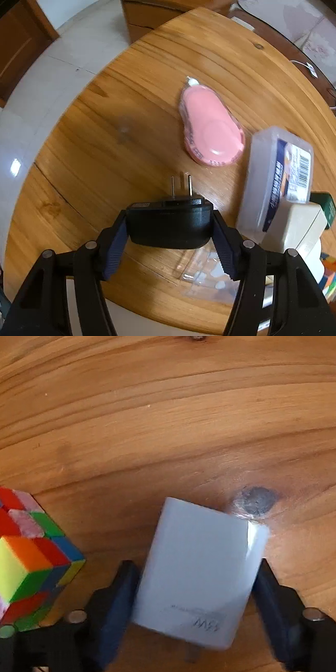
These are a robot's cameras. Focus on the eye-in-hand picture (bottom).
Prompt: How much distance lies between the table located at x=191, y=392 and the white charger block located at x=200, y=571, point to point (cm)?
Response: 9.6

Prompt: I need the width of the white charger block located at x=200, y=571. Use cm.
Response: 4.2

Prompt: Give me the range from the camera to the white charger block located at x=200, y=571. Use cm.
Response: 9.3

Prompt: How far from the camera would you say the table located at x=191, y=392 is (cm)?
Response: 13.5

